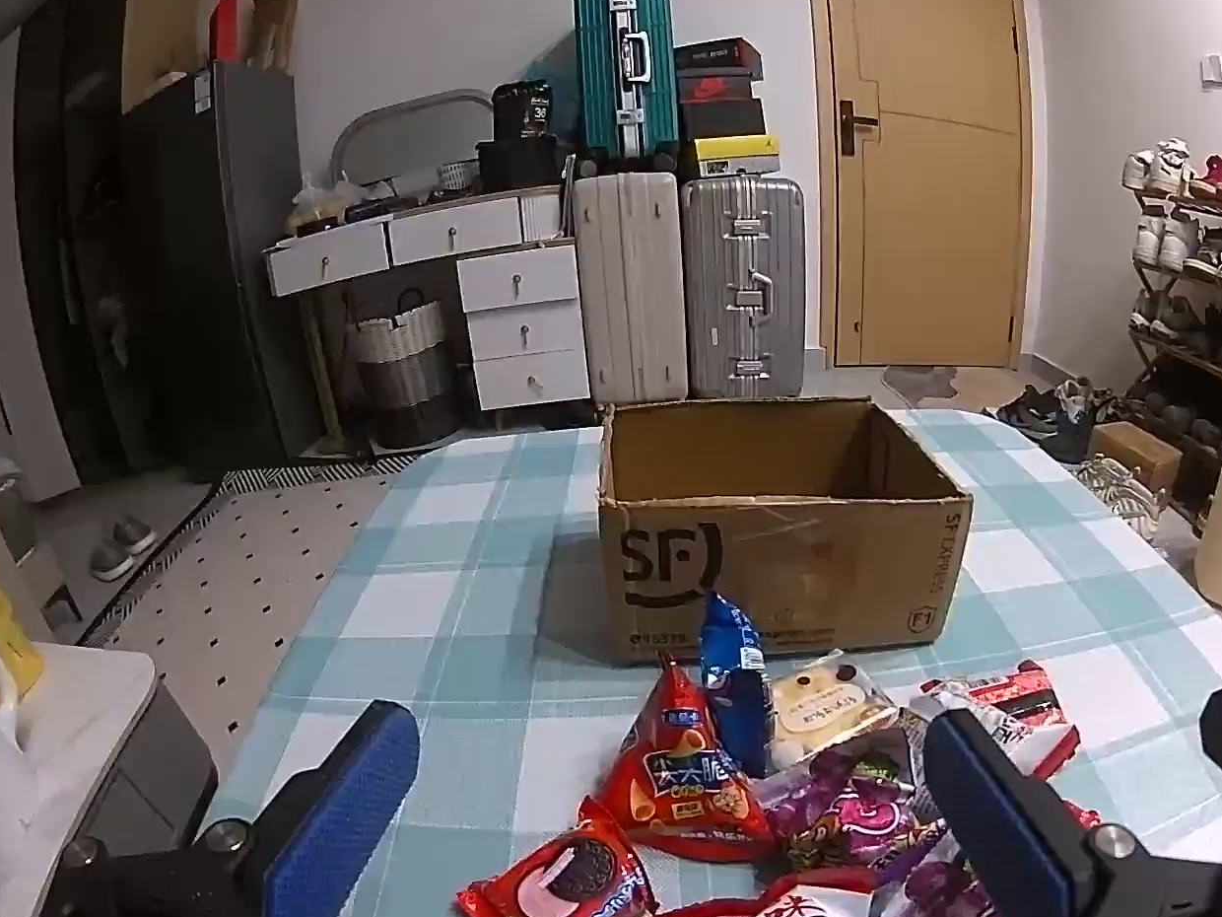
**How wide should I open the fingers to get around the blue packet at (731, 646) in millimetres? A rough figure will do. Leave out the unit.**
26

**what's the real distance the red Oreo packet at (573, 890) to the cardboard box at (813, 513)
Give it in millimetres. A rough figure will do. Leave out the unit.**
204

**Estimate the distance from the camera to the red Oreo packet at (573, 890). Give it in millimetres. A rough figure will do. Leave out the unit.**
202

